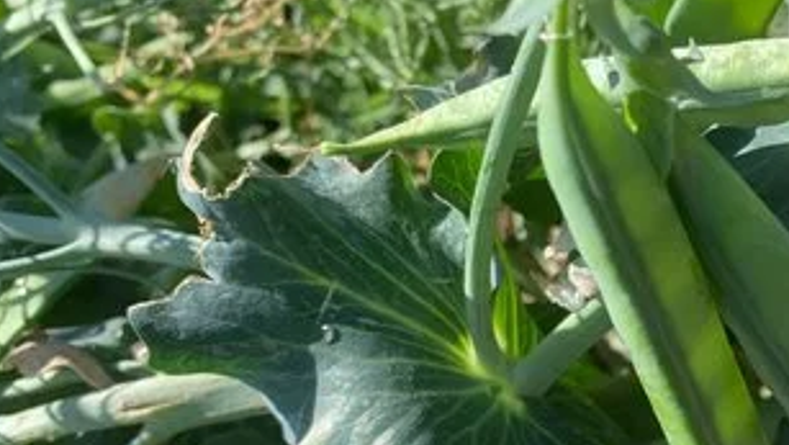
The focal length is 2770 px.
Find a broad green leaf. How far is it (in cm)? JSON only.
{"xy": [391, 371], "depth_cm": 36.9}
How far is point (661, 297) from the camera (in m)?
0.326
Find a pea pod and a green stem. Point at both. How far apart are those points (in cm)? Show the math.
Pea pod: pixel (697, 392), depth: about 33.3 cm
Green stem: pixel (492, 196), depth: about 33.3 cm
Difference in the image plane: about 3.4 cm
Depth difference = 33.3 - 33.3 = 0.0 cm
Distance = sqrt(difference in the image plane^2 + depth difference^2) = sqrt(3.4^2 + 0.0^2) = 3.4 cm
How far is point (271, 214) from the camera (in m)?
0.369
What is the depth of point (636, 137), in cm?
32.3
